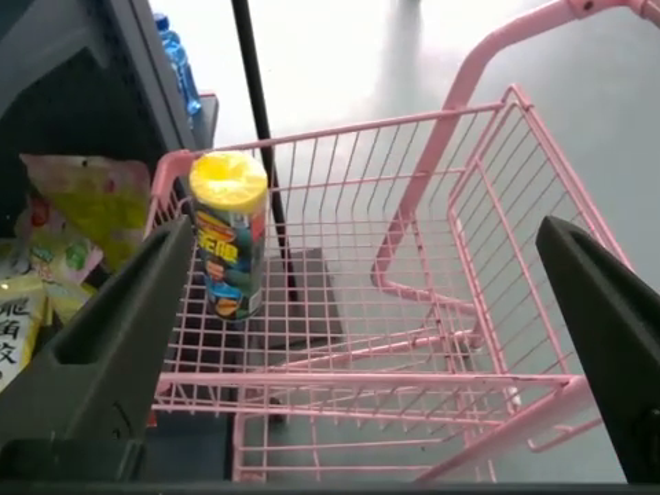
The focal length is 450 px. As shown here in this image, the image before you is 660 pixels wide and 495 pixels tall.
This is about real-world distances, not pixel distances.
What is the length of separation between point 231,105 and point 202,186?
1426mm

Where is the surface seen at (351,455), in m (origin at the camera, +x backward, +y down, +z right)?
(-0.935, 0.435, 0.046)

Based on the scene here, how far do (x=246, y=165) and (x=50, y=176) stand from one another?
11.99 inches

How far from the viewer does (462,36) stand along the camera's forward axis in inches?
83.72

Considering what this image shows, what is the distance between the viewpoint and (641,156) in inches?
62.48

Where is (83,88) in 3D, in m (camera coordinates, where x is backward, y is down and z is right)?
(-0.508, -0.182, -0.281)

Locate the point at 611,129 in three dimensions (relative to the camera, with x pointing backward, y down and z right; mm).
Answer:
(-1677, -444, 1062)

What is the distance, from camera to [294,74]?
1926 millimetres

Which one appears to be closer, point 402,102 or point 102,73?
point 102,73

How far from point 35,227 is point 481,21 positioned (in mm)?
2306

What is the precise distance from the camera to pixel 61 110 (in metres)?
0.53

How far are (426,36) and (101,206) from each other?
1.97 metres

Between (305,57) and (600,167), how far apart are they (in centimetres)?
128.2

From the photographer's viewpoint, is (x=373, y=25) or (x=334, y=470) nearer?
(x=334, y=470)

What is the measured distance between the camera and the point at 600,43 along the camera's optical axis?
2057mm

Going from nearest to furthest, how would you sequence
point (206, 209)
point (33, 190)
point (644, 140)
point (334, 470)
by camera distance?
point (206, 209)
point (33, 190)
point (334, 470)
point (644, 140)

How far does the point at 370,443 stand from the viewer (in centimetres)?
93.8

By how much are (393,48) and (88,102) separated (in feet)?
5.91

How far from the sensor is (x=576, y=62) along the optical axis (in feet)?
6.41

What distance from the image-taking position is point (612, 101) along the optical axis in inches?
70.22

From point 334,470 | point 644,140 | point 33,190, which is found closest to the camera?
point 33,190

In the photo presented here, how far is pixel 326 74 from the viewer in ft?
6.32

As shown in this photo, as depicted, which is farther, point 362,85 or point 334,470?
point 362,85
